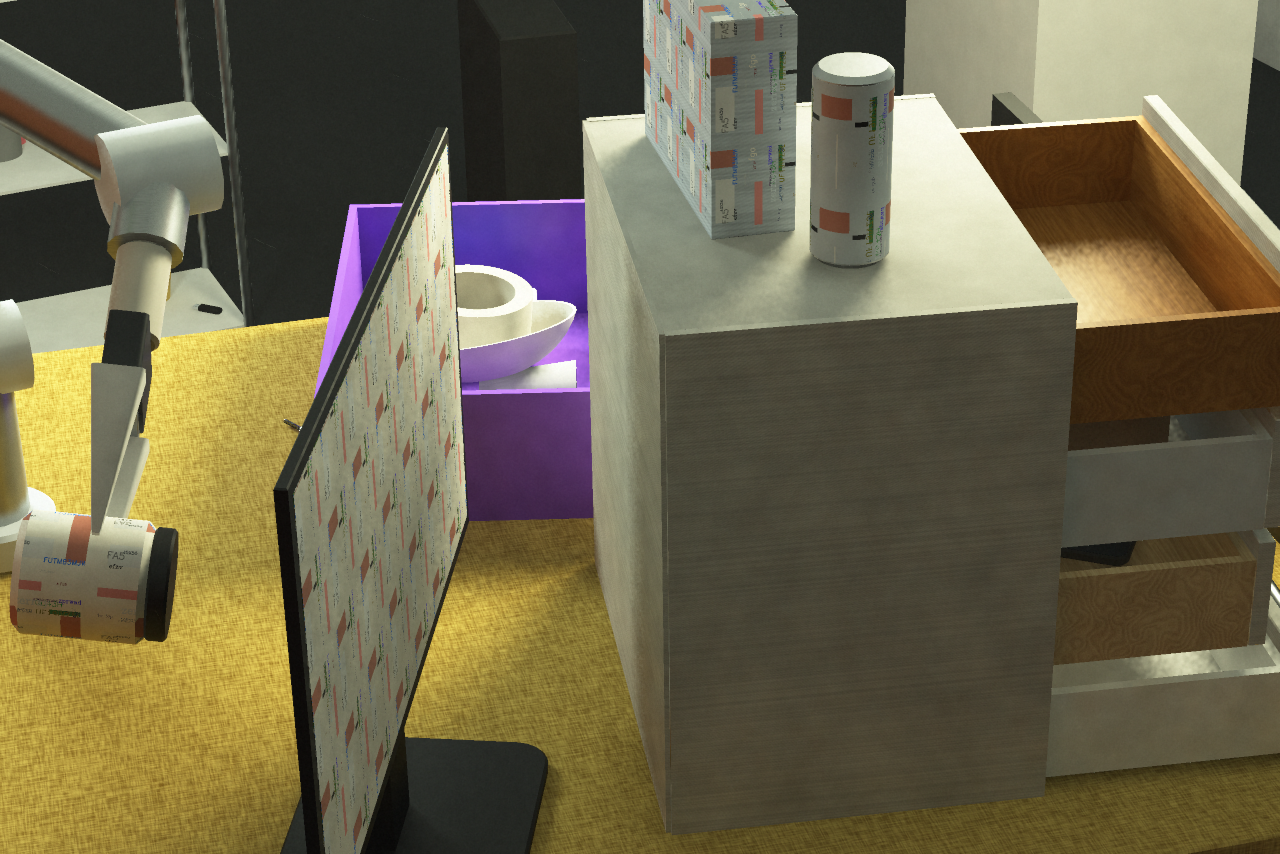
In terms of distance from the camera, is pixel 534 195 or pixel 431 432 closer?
pixel 431 432

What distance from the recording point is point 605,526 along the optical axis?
207.6cm

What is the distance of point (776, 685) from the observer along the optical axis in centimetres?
180.8

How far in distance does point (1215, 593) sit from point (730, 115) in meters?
0.47

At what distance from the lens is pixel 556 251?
8.389ft

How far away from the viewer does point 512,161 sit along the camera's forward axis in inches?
173.48

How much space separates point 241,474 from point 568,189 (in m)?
2.19

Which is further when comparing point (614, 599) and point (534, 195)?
point (534, 195)

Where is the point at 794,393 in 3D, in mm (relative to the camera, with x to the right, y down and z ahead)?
(99, -21, 1704)

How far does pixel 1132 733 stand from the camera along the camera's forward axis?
188.8 centimetres

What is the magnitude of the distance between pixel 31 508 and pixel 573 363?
1.575 feet

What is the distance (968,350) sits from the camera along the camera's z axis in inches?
67.27

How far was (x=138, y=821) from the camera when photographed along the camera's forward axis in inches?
73.92

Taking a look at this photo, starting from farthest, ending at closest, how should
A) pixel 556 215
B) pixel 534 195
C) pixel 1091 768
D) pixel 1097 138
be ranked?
1. pixel 534 195
2. pixel 556 215
3. pixel 1097 138
4. pixel 1091 768

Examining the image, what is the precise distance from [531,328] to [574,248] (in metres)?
0.18

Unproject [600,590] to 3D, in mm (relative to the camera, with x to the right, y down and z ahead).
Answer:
(-32, 131, 2141)

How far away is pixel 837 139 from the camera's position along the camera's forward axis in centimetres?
171.1
